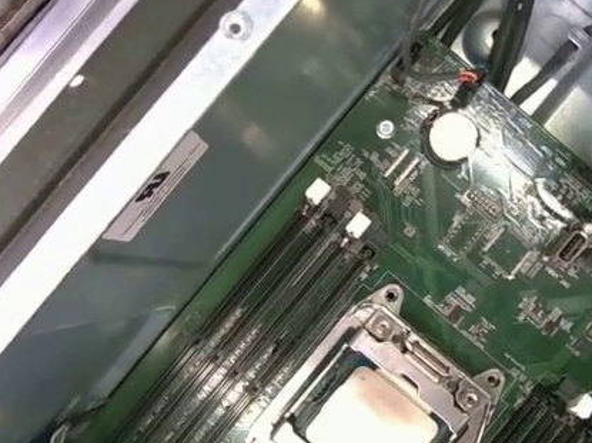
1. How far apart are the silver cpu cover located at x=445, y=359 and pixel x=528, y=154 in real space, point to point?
The silver cpu cover located at x=445, y=359 and pixel x=528, y=154 are 3.7 inches apart.
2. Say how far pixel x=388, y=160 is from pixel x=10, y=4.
Taking depth into account, pixel x=388, y=160 and pixel x=10, y=4 are 7.3 inches apart.
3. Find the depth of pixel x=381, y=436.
Pixel x=381, y=436 is at a depth of 8.6 inches.
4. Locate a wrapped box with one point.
No wrapped box in view, so I can't say.
